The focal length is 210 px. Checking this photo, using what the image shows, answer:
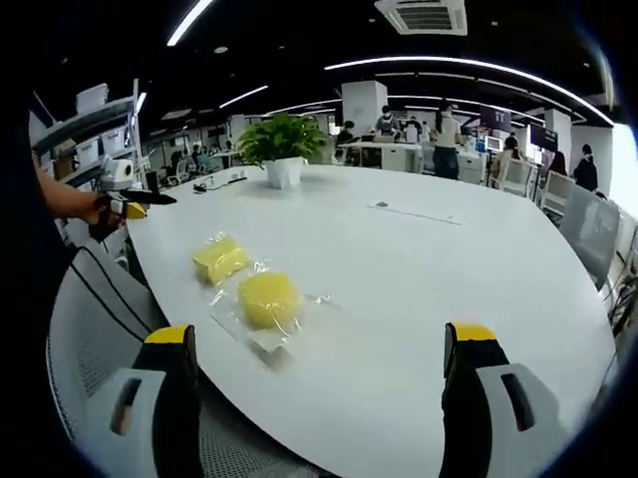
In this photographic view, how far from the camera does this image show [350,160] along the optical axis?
4.061 metres

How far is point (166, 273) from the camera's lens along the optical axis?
368 millimetres

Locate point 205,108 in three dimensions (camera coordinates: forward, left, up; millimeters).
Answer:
(4837, 3495, 3892)

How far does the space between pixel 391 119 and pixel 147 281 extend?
4.580 metres

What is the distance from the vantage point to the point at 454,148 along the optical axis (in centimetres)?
212.0

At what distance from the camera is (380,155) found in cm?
333.2

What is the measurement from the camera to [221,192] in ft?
3.082

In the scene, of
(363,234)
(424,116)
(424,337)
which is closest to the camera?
(424,337)

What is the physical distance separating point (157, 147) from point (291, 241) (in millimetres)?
7092

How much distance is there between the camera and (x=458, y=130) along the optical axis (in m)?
2.005

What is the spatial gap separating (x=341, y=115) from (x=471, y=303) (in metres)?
6.339

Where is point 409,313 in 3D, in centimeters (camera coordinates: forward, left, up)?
(25.4, -12.1, -10.6)

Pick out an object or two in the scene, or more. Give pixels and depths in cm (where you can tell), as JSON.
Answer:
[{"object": "grey mesh chair", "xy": [96, 340]}, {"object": "potted plant", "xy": [282, 145], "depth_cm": 76.5}, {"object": "round block", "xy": [269, 298], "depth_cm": 24.8}, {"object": "square block", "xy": [221, 260], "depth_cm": 34.0}]

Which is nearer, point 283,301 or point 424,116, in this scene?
point 283,301

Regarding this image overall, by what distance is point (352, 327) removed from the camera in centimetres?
24.7

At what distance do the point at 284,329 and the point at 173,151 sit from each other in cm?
727.3

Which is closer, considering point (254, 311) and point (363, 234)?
point (254, 311)

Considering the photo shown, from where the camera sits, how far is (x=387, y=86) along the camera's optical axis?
495.6 cm
